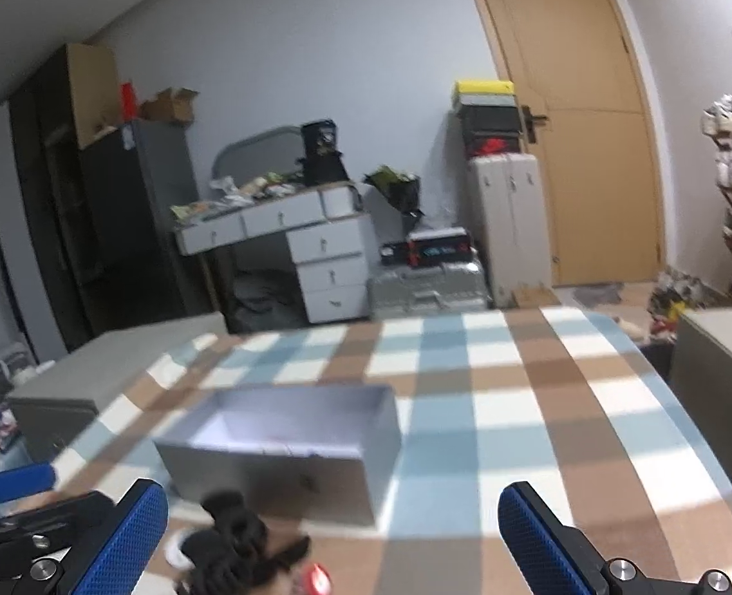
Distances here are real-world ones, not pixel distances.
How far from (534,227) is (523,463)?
4.969 feet

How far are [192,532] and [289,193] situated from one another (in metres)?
1.770

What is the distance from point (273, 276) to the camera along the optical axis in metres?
2.199

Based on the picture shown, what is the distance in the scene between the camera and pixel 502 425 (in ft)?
1.079

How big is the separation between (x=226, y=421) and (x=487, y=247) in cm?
150.2

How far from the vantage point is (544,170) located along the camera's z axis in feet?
6.513

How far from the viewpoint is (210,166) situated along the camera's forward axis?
2.262 m

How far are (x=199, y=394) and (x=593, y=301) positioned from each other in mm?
1936

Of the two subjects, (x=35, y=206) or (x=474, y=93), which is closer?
(x=474, y=93)

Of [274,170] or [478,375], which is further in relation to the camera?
[274,170]

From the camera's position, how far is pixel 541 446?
290 millimetres

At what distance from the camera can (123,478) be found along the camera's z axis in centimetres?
33.2

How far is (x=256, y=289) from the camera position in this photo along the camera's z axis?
2.128 metres

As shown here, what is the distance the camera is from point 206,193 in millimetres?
2320

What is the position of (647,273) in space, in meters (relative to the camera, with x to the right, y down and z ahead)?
(1.725, -0.228, 1.993)

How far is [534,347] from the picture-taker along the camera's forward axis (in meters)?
0.472

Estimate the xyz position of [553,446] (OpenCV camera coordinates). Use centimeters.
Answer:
(15.8, 11.6, 28.5)

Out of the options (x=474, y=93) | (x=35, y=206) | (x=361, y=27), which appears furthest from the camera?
(x=35, y=206)

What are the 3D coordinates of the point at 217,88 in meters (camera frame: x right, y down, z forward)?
(-0.874, -1.347, 2.115)

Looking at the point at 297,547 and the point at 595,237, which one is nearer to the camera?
the point at 297,547

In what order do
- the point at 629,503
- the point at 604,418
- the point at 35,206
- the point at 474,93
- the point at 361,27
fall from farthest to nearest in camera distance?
1. the point at 35,206
2. the point at 361,27
3. the point at 474,93
4. the point at 604,418
5. the point at 629,503

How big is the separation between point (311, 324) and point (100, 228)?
4.643 feet

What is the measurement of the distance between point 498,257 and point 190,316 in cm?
160.9
